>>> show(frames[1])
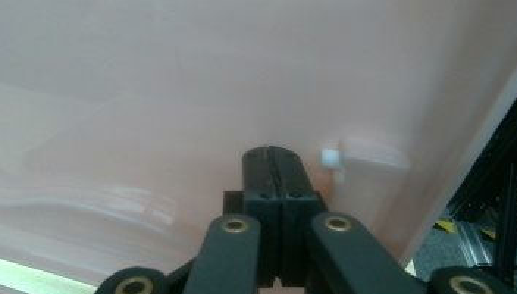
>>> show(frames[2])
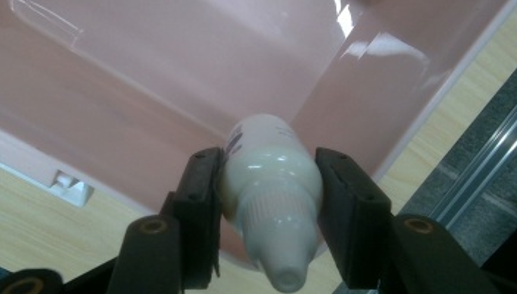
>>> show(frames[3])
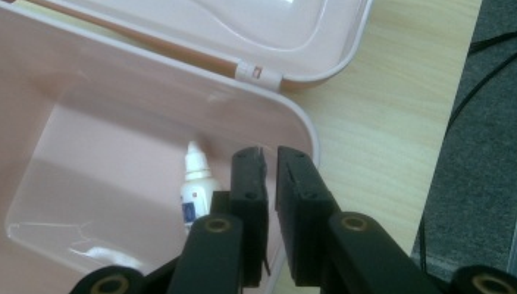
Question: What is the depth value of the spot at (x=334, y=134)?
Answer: It's roughly 26.5 centimetres from the lens.

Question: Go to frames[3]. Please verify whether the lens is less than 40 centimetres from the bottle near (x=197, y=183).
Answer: Yes.

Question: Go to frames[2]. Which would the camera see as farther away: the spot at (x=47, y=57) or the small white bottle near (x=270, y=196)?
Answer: the spot at (x=47, y=57)

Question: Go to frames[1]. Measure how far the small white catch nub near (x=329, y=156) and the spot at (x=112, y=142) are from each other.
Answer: Roughly 10.9 centimetres.

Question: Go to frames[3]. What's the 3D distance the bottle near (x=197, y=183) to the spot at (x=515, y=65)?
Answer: Somewhere around 102.6 centimetres.

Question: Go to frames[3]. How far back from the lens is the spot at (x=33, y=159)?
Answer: I'd say 26.1 centimetres.

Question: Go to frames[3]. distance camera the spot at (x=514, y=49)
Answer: Around 90.6 centimetres.

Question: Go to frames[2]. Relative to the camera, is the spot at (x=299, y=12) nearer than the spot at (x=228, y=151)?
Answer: No.

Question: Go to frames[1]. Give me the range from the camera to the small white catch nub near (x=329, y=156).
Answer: It's about 13.1 centimetres away.

